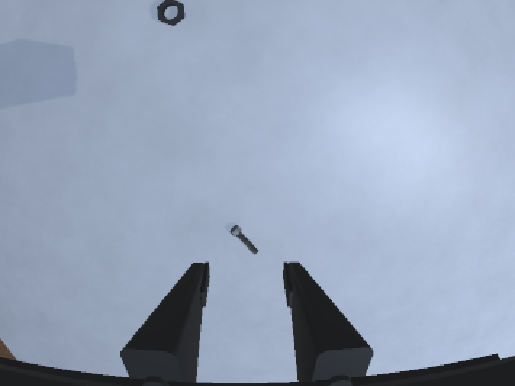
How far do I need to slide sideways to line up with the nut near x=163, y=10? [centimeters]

Left 6.3 centimeters.

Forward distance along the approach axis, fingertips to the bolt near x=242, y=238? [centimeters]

Approximately 17.8 centimeters.

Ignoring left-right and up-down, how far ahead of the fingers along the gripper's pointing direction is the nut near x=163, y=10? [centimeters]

Approximately 17.7 centimeters.

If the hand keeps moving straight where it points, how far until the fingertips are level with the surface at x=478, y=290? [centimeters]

Approximately 18.8 centimeters.

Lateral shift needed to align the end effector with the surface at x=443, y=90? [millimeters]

Right 176 millimeters.

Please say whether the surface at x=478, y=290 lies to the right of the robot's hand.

Yes.

